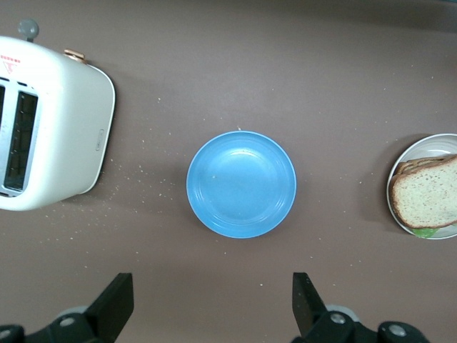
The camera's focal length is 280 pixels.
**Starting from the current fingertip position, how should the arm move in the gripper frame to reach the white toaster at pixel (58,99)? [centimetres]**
20.7cm to the left, then 14.0cm up, then 19.4cm forward

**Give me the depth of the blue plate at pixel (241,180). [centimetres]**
51.7cm

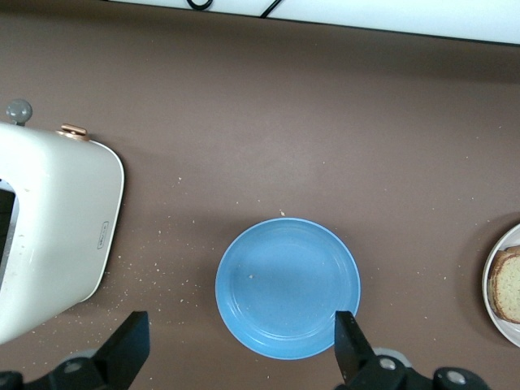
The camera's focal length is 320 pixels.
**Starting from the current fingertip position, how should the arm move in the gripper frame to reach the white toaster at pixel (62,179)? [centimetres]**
19.0cm to the left, then 6.9cm up, then 15.3cm forward

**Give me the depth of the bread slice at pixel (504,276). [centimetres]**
42.4cm

